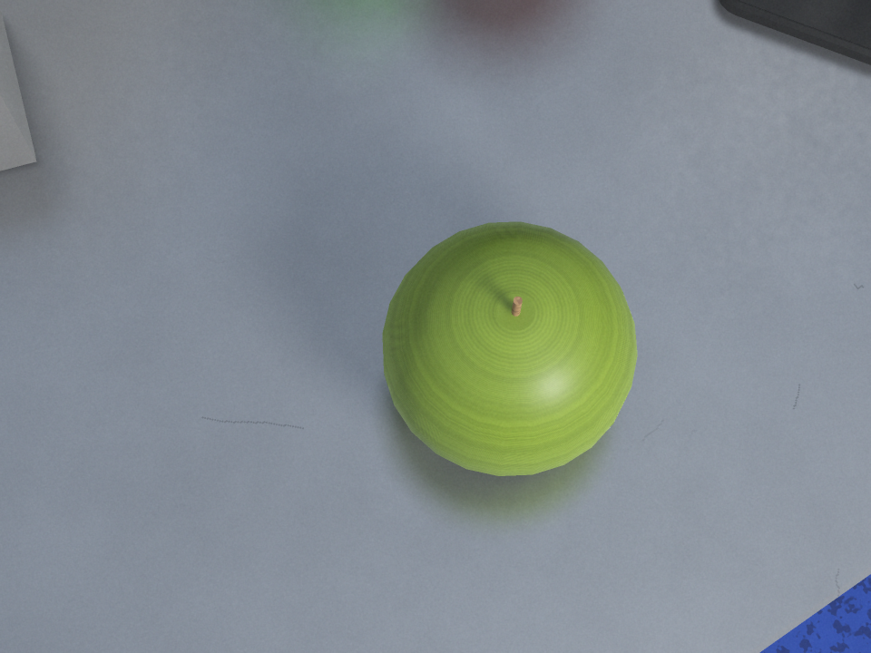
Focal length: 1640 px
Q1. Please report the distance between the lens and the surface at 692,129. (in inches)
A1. approx. 22.0 inches

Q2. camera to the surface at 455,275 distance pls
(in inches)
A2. approx. 18.6 inches

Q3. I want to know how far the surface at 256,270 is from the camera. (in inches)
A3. approx. 21.3 inches

